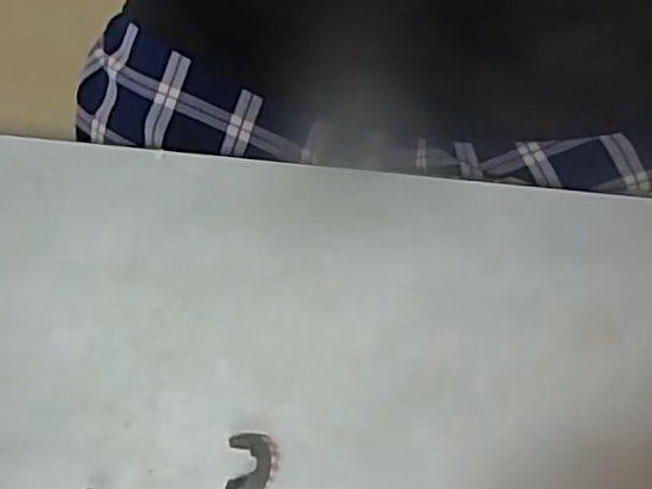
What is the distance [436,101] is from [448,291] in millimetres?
238

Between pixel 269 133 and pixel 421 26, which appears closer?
pixel 421 26

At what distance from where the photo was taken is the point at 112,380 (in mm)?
230

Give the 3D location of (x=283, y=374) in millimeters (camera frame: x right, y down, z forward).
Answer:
(-12, 38, 227)

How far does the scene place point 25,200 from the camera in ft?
0.81

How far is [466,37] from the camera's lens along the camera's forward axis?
1.346 feet

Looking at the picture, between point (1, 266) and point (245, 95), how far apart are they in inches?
8.98

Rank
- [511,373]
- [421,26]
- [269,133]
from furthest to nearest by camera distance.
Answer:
[269,133] → [421,26] → [511,373]

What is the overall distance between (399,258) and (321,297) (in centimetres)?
2.7

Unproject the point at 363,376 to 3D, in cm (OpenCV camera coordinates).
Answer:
(1.2, 3.9, 22.6)

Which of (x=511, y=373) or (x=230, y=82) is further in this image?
(x=230, y=82)

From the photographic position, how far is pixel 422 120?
1.481 feet

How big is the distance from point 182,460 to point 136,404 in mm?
22

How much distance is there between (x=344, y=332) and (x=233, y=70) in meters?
0.26

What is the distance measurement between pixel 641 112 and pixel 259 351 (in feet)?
0.98

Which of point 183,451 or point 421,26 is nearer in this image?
point 183,451

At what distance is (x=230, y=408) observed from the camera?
225 mm

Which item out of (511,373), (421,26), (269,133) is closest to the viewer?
(511,373)

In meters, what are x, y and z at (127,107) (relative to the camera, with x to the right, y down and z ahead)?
(-0.121, -0.085, 0.459)

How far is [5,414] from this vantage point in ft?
0.76

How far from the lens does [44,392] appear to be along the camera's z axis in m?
0.23

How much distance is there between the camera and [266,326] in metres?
0.23

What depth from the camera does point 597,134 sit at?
42.9cm
